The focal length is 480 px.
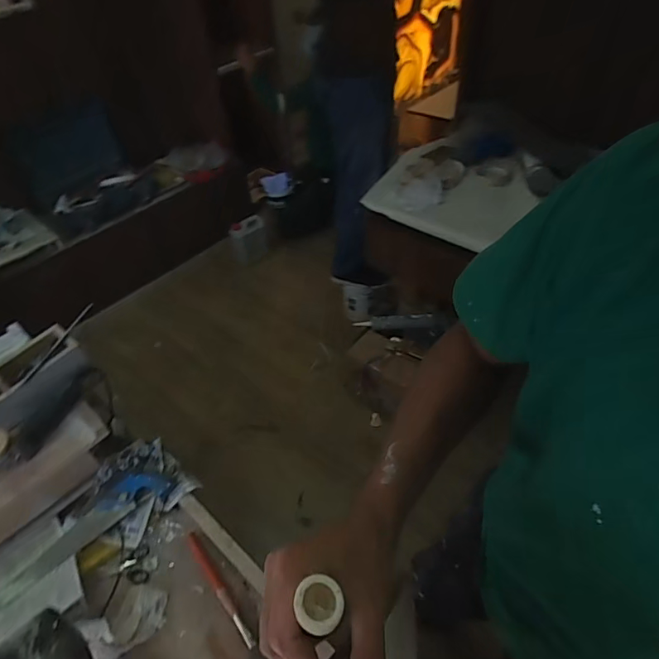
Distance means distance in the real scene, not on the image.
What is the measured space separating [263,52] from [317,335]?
1.40 m

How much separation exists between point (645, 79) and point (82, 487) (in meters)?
1.94

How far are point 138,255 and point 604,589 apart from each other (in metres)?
2.46

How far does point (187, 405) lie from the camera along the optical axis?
1956 mm

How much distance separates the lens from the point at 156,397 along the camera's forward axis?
6.424ft

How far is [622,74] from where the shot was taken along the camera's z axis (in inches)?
55.25

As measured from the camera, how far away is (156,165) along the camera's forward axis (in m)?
2.50

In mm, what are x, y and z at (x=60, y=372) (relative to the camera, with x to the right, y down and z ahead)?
(-724, 114, 1263)

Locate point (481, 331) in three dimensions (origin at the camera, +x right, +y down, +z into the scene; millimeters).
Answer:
(134, 1, 432)

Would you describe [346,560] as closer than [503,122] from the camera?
Yes

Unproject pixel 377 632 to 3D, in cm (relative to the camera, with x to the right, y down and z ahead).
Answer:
(3.0, 19.6, 31.5)

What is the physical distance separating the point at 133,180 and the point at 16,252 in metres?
0.66

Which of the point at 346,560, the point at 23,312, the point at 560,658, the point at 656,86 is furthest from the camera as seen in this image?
the point at 23,312

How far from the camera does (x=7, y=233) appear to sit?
2.09 meters

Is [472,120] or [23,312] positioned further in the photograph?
[23,312]

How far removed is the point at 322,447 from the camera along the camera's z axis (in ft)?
6.12

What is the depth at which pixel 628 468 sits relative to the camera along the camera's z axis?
29.2 centimetres

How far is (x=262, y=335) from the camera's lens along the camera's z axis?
7.536 ft

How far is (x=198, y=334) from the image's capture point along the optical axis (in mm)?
2226

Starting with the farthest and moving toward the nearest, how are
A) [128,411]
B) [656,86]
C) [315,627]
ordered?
[128,411]
[656,86]
[315,627]

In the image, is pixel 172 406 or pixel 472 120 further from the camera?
pixel 172 406

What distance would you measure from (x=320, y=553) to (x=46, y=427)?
1115mm

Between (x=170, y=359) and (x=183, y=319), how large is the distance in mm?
228
